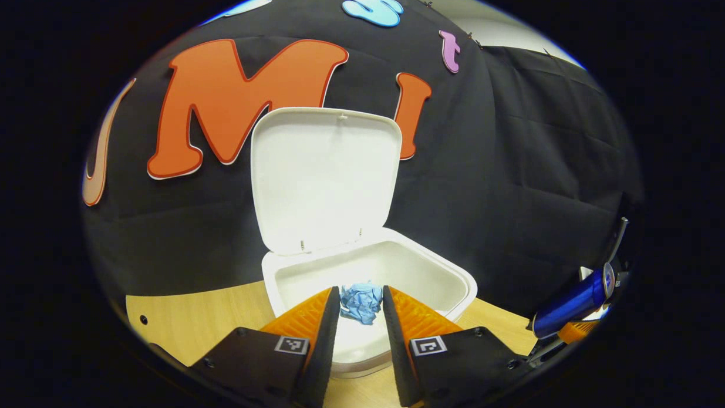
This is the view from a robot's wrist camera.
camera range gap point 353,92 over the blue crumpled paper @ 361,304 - 23.8 centimeters
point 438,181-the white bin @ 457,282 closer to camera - the white bin @ 457,282
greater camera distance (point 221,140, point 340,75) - point 340,75
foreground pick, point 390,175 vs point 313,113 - point 313,113
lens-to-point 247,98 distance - 22.9 centimeters
